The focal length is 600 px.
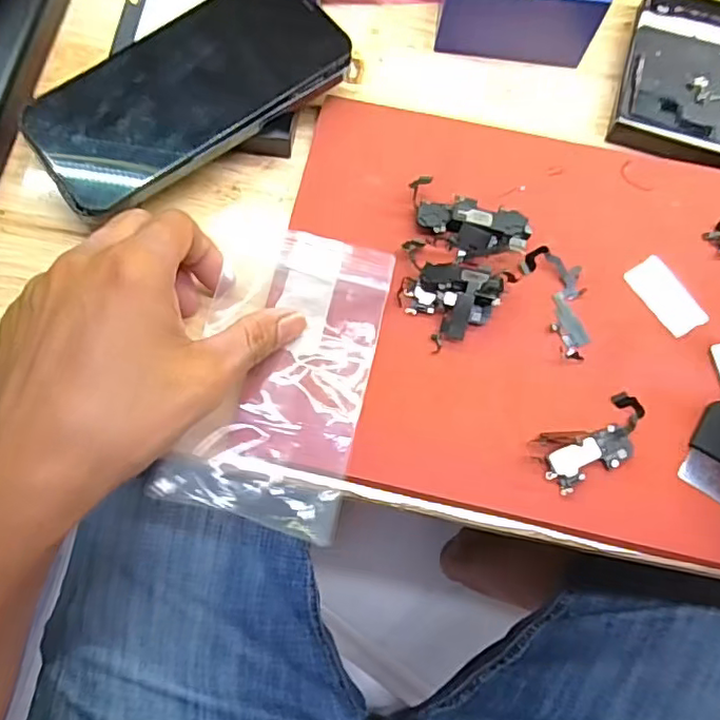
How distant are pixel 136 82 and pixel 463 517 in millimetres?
261

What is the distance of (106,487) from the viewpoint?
0.21m

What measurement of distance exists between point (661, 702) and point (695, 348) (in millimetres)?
234

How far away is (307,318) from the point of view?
0.29 metres

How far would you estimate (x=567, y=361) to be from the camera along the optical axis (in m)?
0.29

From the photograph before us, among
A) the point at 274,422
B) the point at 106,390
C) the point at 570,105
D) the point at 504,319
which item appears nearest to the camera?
the point at 106,390

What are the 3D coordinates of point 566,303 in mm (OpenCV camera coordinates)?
(98, -27, 295)

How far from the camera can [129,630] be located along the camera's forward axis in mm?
345

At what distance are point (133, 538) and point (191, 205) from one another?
0.660 feet

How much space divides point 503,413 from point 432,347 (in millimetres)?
44

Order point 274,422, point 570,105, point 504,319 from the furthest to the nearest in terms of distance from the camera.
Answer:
point 570,105 → point 504,319 → point 274,422

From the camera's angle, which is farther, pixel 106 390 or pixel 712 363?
pixel 712 363

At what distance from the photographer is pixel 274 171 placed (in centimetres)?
31.7

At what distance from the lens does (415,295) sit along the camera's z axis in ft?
0.95

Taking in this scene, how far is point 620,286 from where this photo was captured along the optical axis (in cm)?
29.8

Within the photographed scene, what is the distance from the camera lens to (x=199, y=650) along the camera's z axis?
358mm

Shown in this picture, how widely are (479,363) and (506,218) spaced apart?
7.4 cm

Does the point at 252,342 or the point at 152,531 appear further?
the point at 152,531

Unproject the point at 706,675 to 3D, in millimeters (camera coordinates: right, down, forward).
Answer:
(211, 193, 377)

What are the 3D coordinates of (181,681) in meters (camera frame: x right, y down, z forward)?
(-0.108, 0.194, 0.351)

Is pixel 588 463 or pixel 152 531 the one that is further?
pixel 152 531

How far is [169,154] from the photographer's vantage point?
284mm

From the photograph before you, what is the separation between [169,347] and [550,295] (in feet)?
0.59
